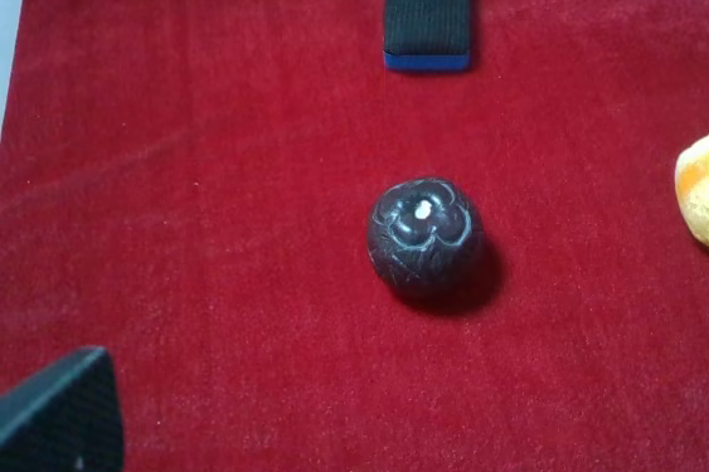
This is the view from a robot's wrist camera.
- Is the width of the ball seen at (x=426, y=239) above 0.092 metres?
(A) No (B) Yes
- (A)
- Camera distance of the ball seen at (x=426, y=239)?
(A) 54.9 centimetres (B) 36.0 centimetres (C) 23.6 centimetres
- (B)
